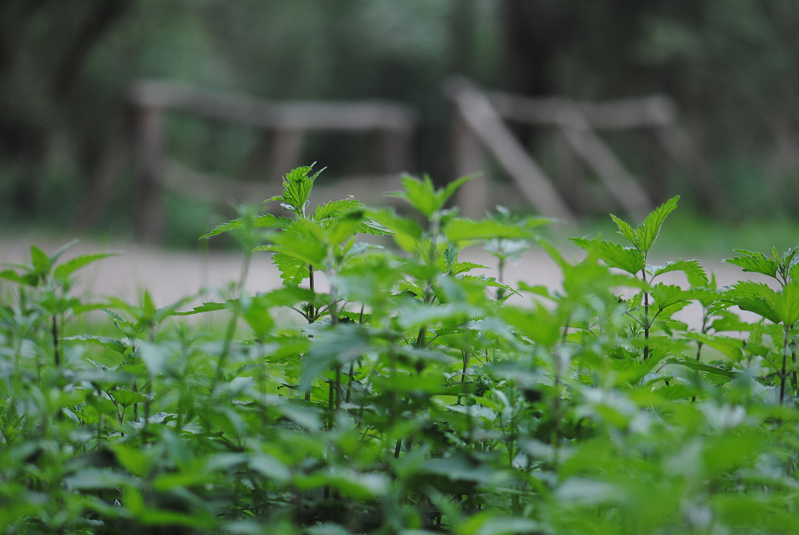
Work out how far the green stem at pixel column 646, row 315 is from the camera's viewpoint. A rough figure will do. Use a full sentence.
From the lens, the green stem at pixel column 646, row 315 is about 124 centimeters away.
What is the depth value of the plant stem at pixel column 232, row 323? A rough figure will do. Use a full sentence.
The z-distance from the camera to the plant stem at pixel column 232, row 323 is 117 centimeters.
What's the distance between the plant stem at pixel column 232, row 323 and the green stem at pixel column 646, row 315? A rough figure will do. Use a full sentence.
The 3D distance between the plant stem at pixel column 232, row 323 and the green stem at pixel column 646, row 315 comes to 50 centimeters.
